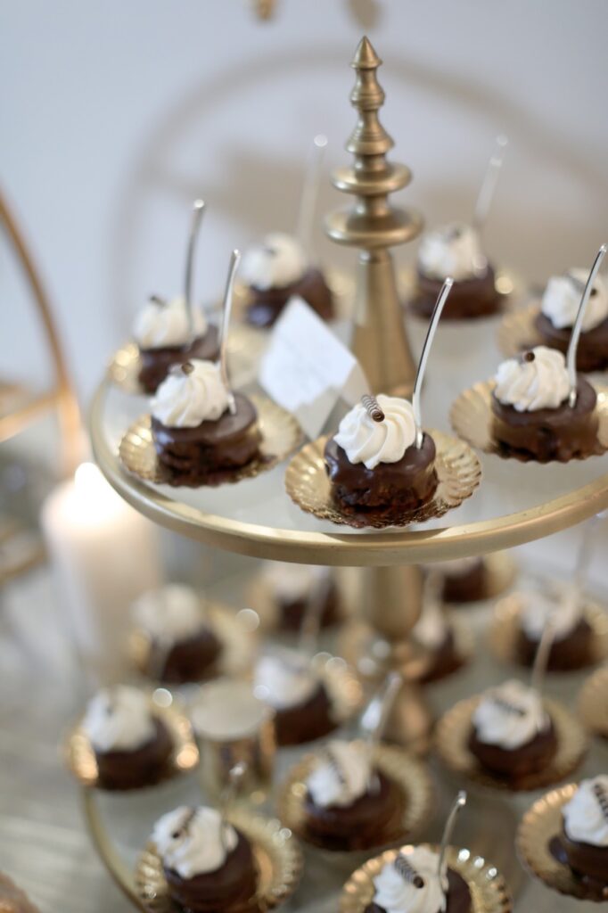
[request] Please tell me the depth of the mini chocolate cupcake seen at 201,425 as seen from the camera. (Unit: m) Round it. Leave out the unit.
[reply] 0.71
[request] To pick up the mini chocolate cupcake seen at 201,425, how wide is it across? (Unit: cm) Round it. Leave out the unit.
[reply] 5
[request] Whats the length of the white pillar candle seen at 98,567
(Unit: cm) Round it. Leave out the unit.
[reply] 13
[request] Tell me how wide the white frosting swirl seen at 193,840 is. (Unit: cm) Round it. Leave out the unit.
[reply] 4
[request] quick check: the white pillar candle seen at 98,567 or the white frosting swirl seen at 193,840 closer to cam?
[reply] white frosting swirl
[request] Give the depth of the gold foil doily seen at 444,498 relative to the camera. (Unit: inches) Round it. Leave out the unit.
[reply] 26
